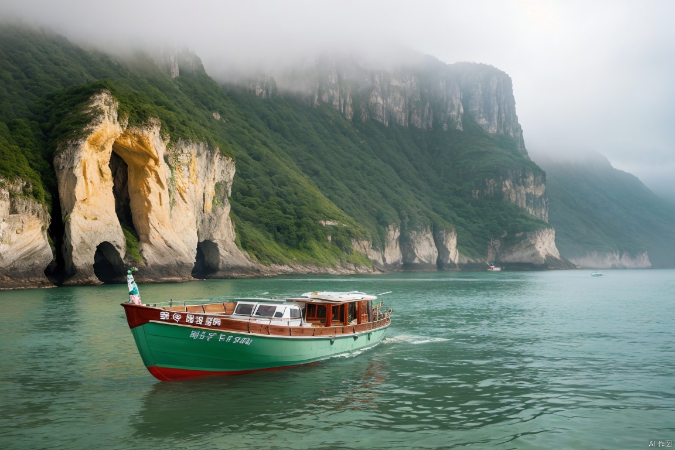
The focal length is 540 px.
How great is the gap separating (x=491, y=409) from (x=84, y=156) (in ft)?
212

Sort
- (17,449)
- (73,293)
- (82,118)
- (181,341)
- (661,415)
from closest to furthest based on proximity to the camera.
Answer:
(17,449) → (661,415) → (181,341) → (73,293) → (82,118)

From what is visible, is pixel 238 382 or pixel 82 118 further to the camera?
pixel 82 118

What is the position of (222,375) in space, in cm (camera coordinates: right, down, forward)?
(-444, 582, 2091)

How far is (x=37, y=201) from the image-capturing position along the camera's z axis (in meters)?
63.2

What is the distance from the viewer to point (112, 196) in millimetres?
73438

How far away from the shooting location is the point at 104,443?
45.4ft

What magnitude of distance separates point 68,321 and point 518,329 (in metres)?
30.2

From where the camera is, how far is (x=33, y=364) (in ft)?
75.2

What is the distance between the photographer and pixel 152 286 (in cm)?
6800

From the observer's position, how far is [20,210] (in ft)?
198

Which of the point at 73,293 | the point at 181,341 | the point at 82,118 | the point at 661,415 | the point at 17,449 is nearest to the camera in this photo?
the point at 17,449

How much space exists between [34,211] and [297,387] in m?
54.5

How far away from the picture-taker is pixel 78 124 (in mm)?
69062

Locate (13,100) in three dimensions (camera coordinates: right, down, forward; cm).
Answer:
(-4707, -1811, 7850)

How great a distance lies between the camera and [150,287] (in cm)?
6656

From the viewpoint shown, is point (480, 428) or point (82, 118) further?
point (82, 118)

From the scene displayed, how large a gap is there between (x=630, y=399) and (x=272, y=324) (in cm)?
1352

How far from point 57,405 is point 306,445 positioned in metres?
8.64

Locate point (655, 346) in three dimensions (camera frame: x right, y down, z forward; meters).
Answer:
(17.33, 6.62, 29.38)

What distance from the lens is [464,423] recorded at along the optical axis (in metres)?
15.6

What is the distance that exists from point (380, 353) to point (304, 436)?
1343 cm

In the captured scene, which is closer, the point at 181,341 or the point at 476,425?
the point at 476,425
